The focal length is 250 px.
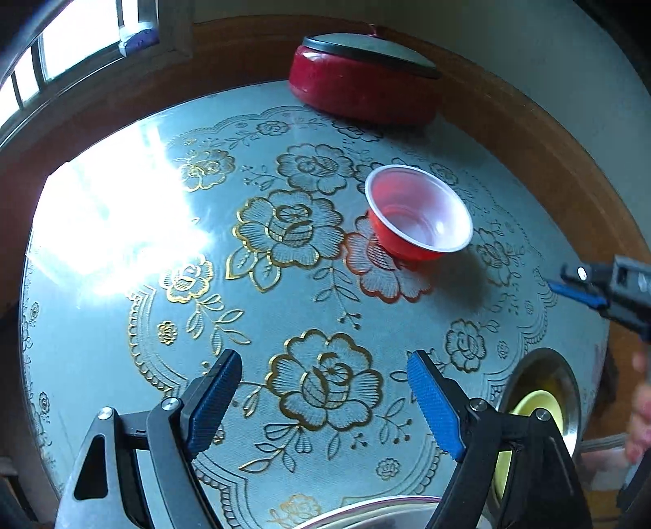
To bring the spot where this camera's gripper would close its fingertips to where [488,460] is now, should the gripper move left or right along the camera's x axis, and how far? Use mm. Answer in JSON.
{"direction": "right", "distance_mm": 46}

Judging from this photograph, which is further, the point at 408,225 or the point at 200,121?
the point at 200,121

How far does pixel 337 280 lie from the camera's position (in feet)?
0.765

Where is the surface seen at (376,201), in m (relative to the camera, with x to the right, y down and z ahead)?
(0.054, -0.084, 0.245)

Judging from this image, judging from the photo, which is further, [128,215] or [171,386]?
[128,215]

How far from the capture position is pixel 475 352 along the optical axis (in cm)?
21.7

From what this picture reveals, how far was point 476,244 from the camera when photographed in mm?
287

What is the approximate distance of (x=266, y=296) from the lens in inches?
8.50

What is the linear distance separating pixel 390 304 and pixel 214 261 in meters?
0.173

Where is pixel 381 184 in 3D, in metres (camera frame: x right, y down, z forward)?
(0.059, -0.101, 0.240)

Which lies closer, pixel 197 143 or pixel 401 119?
pixel 197 143

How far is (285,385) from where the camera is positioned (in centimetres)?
18.4

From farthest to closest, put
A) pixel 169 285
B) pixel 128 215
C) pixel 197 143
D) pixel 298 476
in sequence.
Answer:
pixel 197 143 > pixel 128 215 > pixel 169 285 > pixel 298 476

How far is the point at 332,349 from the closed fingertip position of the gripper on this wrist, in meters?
0.075

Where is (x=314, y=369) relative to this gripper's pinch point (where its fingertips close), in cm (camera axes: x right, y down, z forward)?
(-0.7, 3.5, 6.2)

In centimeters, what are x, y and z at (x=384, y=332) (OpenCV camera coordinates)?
(5.3, 4.4, 21.6)

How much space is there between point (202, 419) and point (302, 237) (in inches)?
8.06

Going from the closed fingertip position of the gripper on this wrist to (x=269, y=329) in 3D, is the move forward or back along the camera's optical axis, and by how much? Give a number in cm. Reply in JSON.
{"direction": "forward", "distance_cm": 7.2}

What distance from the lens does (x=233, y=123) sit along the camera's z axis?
1.135 feet

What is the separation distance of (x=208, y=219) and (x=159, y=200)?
0.285 feet

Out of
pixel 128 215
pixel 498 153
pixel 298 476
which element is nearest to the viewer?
pixel 298 476

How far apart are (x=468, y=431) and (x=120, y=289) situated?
0.291 metres

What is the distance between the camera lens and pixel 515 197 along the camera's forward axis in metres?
0.379

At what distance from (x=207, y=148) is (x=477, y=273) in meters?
0.410

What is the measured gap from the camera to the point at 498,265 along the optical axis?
10.96 inches

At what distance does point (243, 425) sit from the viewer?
6.43 inches

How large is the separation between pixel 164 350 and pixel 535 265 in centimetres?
50.1
